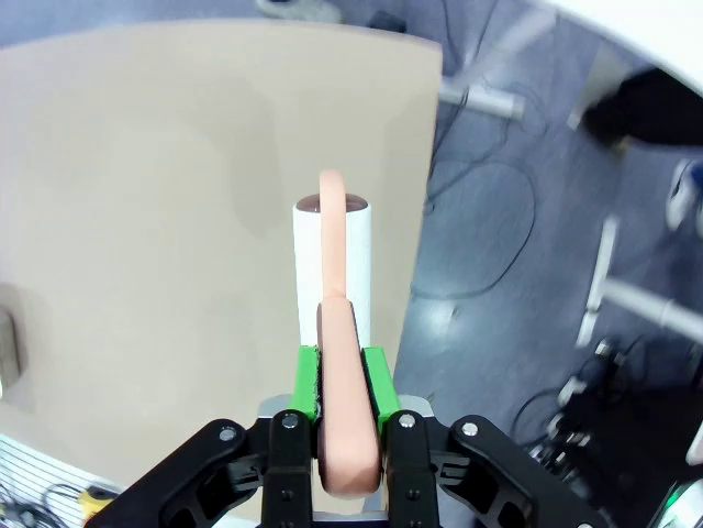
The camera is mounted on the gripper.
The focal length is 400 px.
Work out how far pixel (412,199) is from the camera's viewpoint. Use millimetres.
Roughly 398mm.
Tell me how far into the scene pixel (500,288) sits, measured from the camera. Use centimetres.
Its depth is about 138.9cm.
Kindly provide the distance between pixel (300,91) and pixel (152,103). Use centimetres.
roughly 16.5cm
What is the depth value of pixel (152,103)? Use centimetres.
Somewhere near 36.8cm.
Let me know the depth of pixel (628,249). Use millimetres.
Looks like 1385mm.
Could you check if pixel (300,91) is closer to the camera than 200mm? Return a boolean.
false
